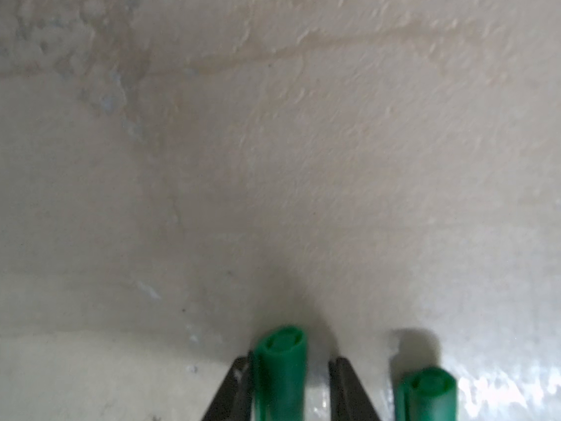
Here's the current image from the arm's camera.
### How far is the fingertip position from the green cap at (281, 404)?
0.3 in.

